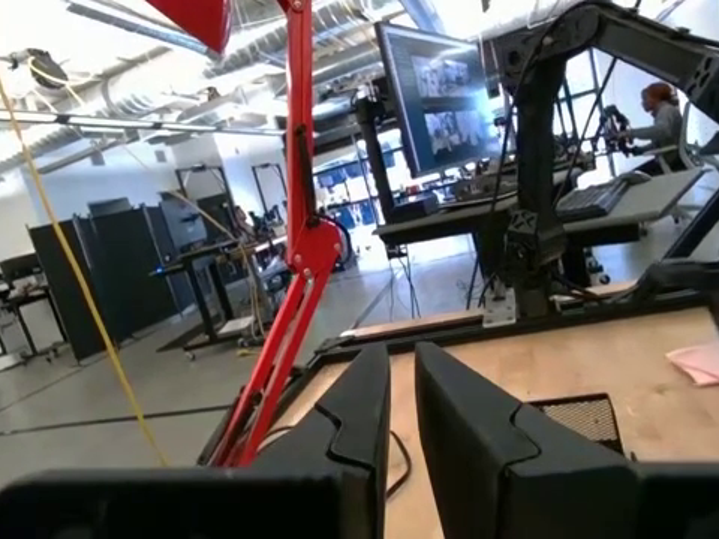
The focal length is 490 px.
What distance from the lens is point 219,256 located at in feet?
14.919

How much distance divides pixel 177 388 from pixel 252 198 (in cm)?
263.6

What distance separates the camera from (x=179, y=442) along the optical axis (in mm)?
2676

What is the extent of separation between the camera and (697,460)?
1.246 feet

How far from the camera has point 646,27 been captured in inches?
19.99

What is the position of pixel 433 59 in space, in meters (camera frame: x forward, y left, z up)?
(1.428, -0.217, 0.617)

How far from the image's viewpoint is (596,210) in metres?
1.136

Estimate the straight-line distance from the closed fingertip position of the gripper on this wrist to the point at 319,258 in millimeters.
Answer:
304

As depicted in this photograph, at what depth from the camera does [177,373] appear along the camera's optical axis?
13.103 ft

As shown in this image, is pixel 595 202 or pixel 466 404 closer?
pixel 466 404

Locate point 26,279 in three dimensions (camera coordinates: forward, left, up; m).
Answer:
(5.334, 3.743, -0.110)

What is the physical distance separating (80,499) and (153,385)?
13.924 feet

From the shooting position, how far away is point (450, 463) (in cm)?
8.0

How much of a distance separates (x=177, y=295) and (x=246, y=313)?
1.150 metres

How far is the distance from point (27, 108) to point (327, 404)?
5970mm

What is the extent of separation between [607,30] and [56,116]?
553.5cm

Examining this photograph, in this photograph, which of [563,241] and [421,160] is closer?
[563,241]

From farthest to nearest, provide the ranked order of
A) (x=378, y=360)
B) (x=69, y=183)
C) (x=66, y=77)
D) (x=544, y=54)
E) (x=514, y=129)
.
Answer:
1. (x=69, y=183)
2. (x=66, y=77)
3. (x=514, y=129)
4. (x=544, y=54)
5. (x=378, y=360)

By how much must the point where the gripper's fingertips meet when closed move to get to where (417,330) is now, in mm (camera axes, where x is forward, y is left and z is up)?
(733, -91, -85)

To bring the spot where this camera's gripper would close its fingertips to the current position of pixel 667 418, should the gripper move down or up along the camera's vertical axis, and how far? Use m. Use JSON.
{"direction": "down", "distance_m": 0.115}

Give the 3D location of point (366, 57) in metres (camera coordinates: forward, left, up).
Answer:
(5.080, -0.068, 2.214)

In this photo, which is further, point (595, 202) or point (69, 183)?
point (69, 183)

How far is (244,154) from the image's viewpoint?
559.6cm

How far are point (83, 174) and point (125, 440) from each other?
3.584m

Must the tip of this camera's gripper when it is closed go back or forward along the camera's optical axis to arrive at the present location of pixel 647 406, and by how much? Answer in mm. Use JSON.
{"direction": "forward", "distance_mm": 358}

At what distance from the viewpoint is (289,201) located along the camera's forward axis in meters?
0.407

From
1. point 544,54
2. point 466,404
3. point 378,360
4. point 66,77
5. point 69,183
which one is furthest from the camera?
point 69,183
